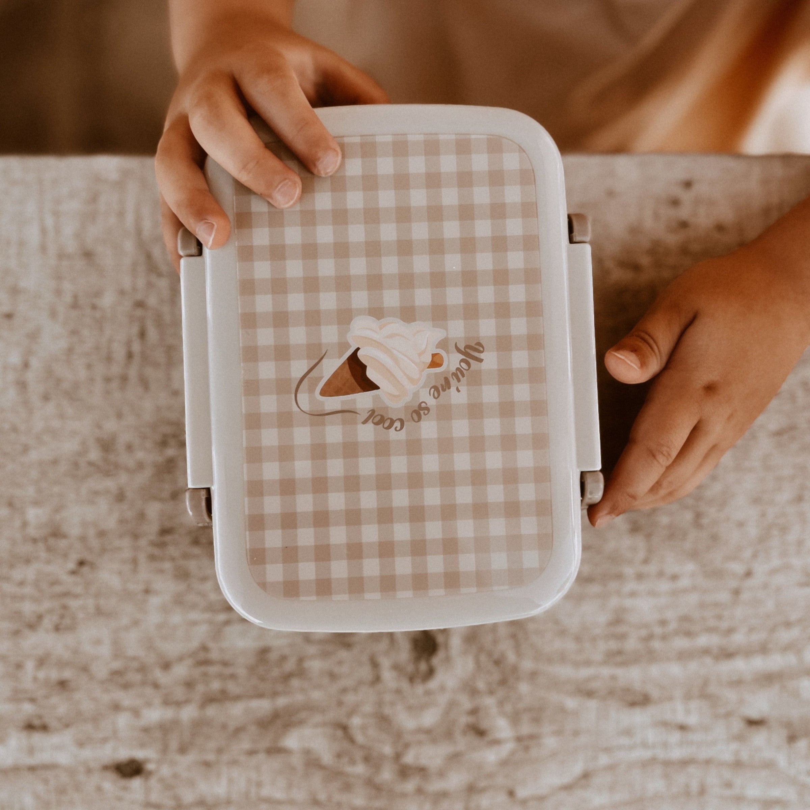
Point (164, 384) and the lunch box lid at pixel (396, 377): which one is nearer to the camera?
the lunch box lid at pixel (396, 377)
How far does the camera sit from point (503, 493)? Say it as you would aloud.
three hundred twenty-nine millimetres
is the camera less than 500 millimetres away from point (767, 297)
yes
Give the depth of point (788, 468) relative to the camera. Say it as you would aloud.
four hundred five millimetres
